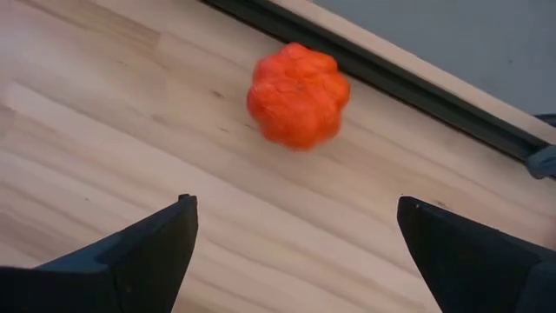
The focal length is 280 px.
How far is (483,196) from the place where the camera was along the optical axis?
0.259 meters

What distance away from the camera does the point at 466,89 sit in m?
0.243

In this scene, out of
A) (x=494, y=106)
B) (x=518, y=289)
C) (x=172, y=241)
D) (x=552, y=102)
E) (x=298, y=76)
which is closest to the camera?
(x=518, y=289)

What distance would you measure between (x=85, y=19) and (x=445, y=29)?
32.4 cm

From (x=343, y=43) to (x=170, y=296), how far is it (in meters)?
0.220

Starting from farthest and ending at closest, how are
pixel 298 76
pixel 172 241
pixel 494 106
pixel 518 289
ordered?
pixel 494 106 → pixel 298 76 → pixel 172 241 → pixel 518 289

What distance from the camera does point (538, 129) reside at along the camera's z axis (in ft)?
0.796

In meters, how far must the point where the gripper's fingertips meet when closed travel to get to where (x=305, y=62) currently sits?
0.124

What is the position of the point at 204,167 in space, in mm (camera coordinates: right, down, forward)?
(-65, 7, 254)

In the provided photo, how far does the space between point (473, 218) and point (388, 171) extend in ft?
0.305

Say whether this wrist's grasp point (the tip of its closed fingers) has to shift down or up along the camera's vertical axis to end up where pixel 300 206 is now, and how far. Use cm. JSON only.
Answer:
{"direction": "down", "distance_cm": 2.5}

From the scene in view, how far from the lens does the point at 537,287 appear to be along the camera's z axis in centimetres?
5.7

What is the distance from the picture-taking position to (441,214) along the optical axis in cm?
8.6

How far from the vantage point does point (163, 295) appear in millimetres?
79

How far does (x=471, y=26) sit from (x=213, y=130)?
0.843 feet

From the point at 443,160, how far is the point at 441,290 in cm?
20.5

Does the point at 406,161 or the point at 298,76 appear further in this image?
the point at 406,161

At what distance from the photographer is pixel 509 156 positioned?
0.841ft

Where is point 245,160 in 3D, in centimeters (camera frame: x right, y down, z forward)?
(-2.8, 0.1, 25.4)

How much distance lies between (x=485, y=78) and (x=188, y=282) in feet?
1.119

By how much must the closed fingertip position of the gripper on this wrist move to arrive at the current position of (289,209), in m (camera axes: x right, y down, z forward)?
(0.002, 0.028, 0.148)

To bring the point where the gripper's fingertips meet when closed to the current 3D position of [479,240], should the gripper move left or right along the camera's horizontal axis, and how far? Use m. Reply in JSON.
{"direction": "right", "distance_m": 0.040}

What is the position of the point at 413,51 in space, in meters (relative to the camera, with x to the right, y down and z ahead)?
(0.128, -0.101, 0.261)

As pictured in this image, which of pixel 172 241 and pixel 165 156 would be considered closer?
pixel 172 241

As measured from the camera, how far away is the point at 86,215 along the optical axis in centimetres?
25.6

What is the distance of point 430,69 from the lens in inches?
9.60

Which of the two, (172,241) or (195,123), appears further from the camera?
(195,123)
